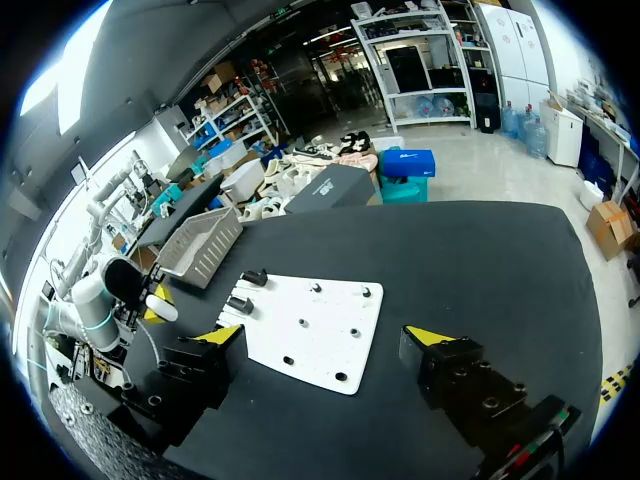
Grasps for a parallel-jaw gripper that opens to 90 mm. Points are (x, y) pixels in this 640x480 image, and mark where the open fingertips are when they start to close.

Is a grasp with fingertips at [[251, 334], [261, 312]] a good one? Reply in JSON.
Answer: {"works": false, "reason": "misses"}

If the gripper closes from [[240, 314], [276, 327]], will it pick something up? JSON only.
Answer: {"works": false, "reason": "finger_hits_object"}

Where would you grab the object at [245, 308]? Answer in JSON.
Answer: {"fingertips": [[236, 324], [256, 294]]}

